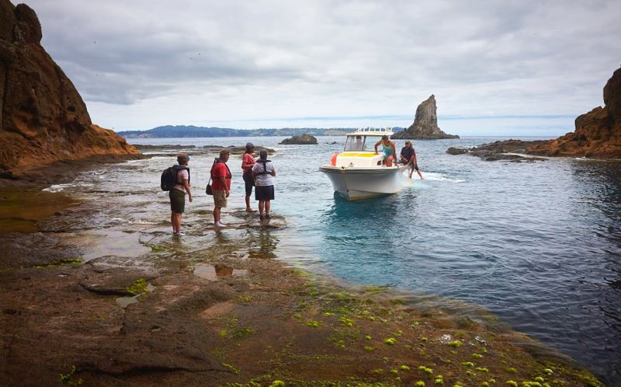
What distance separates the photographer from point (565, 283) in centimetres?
820

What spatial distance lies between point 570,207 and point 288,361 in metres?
17.1

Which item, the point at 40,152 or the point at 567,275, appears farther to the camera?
the point at 40,152

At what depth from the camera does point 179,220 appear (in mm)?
10727

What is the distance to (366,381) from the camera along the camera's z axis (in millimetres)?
4230

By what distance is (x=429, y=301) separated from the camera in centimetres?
709

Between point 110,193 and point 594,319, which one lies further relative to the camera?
point 110,193

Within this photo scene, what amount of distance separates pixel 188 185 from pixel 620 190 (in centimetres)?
2298

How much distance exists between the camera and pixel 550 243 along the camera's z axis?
11.3 m

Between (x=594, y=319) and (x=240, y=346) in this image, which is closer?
(x=240, y=346)

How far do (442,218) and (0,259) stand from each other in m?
13.3

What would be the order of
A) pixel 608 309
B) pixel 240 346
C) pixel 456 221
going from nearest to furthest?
1. pixel 240 346
2. pixel 608 309
3. pixel 456 221

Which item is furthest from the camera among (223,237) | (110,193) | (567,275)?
(110,193)

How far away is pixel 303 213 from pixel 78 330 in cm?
1136

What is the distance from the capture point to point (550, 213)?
16.0 metres

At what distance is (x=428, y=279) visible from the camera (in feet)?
27.2

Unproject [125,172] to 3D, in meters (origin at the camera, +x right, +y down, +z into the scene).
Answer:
(-14.46, -1.61, 30.39)

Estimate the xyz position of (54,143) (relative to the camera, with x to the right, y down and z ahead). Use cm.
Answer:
(-1989, -389, 3027)

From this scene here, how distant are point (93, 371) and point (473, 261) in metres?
8.51

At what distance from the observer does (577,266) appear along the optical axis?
932cm

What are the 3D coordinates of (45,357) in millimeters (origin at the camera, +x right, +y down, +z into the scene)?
(-2718, 1676, 3990)

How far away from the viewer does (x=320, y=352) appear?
15.8 feet

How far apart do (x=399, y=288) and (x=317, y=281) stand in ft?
5.35
